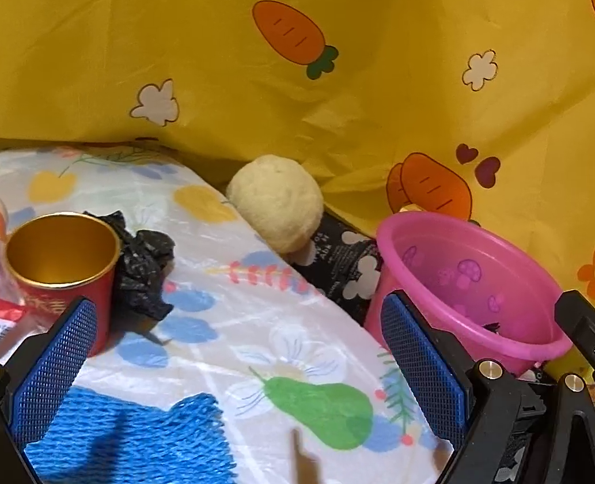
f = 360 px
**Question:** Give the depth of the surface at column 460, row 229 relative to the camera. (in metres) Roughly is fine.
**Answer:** 0.42 m.

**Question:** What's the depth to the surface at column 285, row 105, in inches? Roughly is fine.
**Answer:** 22 in.

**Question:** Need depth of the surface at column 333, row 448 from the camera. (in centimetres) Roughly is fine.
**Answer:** 21 cm.

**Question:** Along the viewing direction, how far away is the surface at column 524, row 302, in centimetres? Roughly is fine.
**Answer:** 36 cm.

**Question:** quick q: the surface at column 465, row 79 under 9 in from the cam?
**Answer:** No.

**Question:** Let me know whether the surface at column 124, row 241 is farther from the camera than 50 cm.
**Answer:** No.

